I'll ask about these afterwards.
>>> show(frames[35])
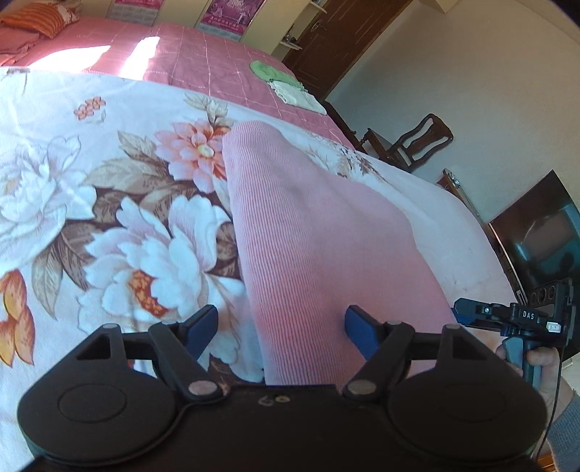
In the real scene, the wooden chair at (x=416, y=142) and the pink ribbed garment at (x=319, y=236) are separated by 266.7 centimetres, point to point.
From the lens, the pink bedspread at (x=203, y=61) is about 96.2 centimetres away.
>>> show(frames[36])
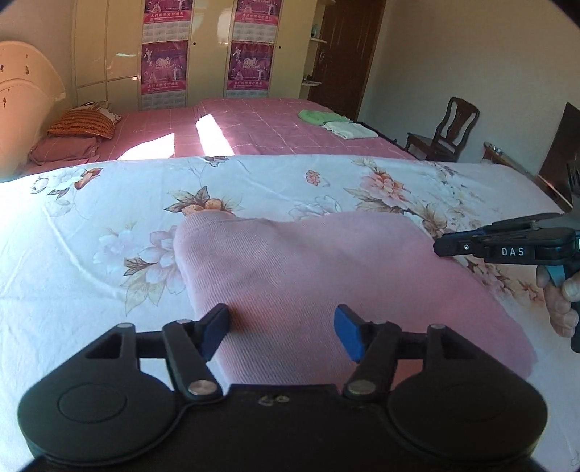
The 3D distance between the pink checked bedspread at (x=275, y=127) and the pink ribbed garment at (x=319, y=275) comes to 126.7 centimetres.
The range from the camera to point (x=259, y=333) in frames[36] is 14.8 centimetres.
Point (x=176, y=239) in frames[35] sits 17.1 centimetres from the camera.
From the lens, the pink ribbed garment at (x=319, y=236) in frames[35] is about 18.0 centimetres away.
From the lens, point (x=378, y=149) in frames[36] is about 128.7 centimetres away.
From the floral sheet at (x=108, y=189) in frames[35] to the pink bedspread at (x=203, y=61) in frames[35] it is 114.9 centimetres.
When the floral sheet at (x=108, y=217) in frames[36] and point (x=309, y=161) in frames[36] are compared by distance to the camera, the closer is the floral sheet at (x=108, y=217) in frames[36].
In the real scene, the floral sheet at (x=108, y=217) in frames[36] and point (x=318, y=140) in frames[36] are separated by 113.5 centimetres, point to point.
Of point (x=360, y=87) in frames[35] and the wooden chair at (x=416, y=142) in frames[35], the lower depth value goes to the wooden chair at (x=416, y=142) in frames[35].
